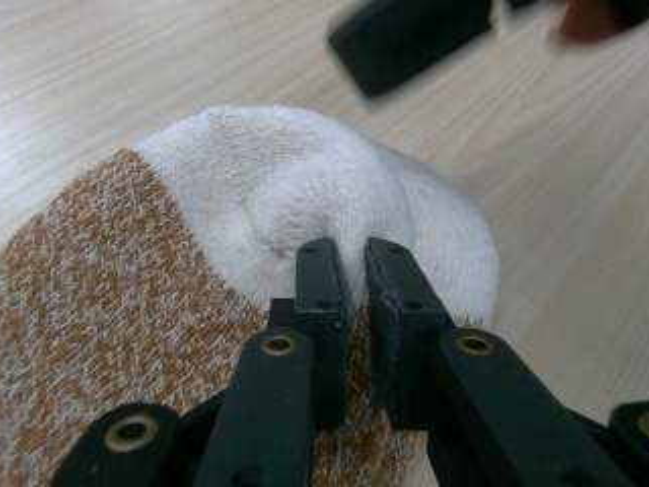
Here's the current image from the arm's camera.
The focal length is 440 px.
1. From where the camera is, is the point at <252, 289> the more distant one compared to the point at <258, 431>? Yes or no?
Yes.
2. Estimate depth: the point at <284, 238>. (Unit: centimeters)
11.4cm.
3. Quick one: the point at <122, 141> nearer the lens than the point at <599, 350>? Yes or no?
No.
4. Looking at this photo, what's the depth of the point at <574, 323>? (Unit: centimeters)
17.2cm.
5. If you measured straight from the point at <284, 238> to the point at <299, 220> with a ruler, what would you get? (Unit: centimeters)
0.6cm.
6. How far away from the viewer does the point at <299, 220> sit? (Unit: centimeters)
11.2cm.
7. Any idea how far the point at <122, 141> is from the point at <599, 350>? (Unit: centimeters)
21.5cm.
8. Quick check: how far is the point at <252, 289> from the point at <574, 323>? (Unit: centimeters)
13.2cm.
